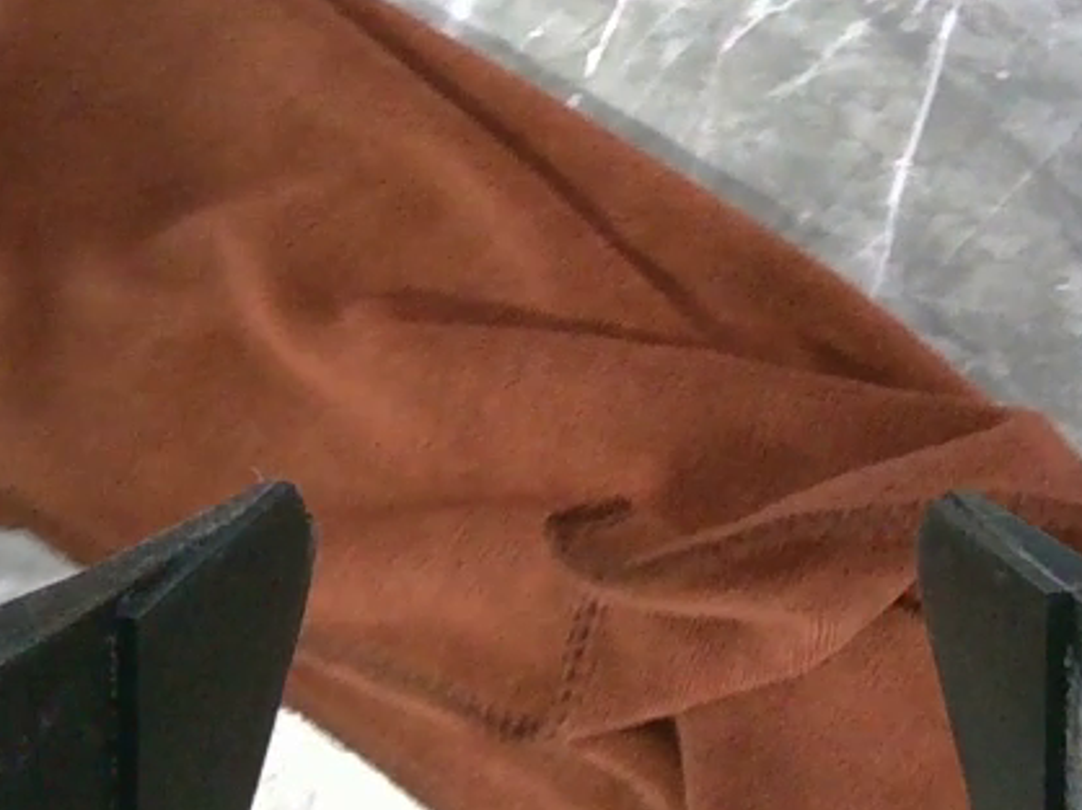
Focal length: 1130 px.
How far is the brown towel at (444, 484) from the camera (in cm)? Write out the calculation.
Actual size ≈ 15.4 cm
Opposite edges: (295, 703), (662, 167)
Size in pixels = √((662 − 295)² + (703 − 167)²) = 650 px
Depth = focal length × actual size / size in pixels = 1130 × 15.4 / 650 = 26.8 cm
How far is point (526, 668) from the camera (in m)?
0.239
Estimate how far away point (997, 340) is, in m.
0.248
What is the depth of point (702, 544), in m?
0.207
